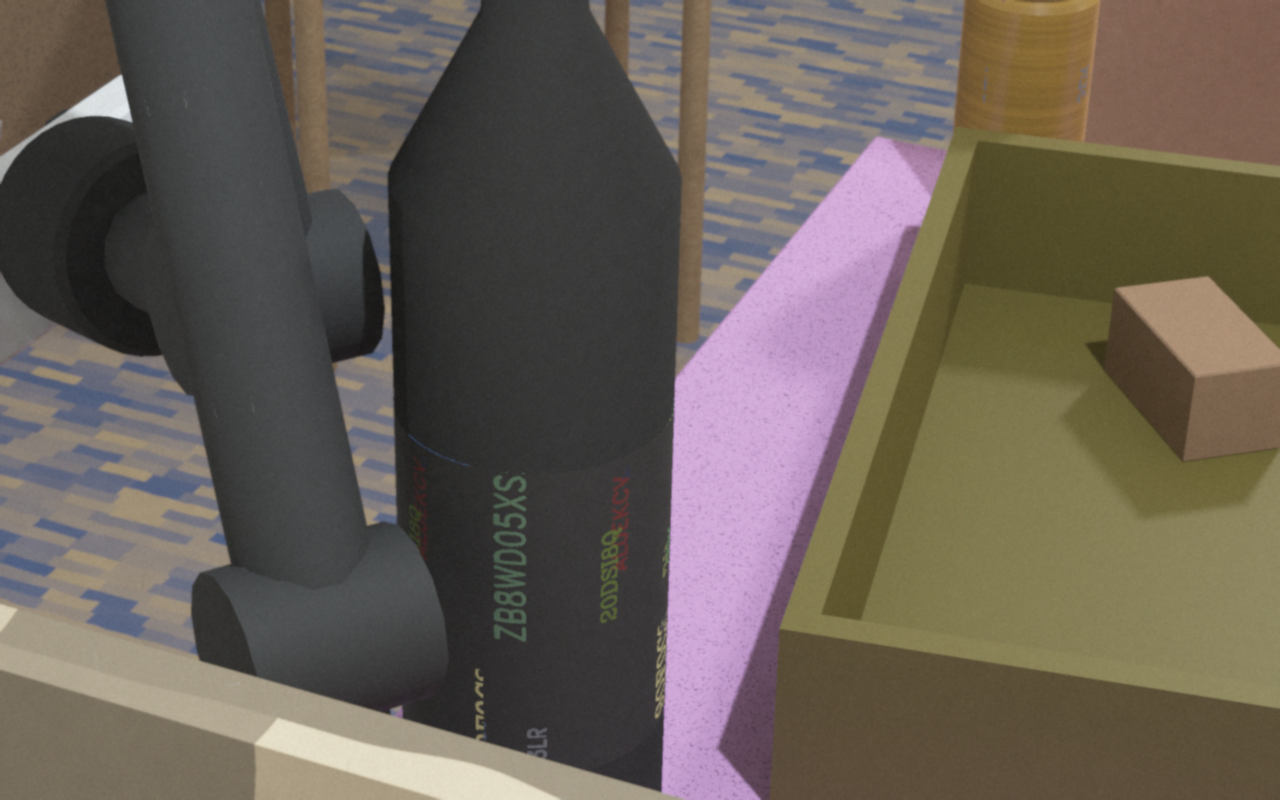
How big is the depth gap between point (1118, 279) and point (102, 126)? (in cm) Leave out the unit. 31.4
How big is the depth gap between point (1175, 382) and point (30, 783)? (in cm) Leave out the unit. 53.3
How big is the depth gap between point (985, 634) and point (1054, 687)? (in cm) Leave out the unit. 13.8
i need the depth for the box at (1195, 368)
(in cm) Leave out the unit. 111.4
Need depth of point (1169, 492) from the camera. (in cm) Leave out the unit. 111.0
Distance from point (1118, 279) to the box at (1195, 368)? (in cm) Leave out the unit. 13.2
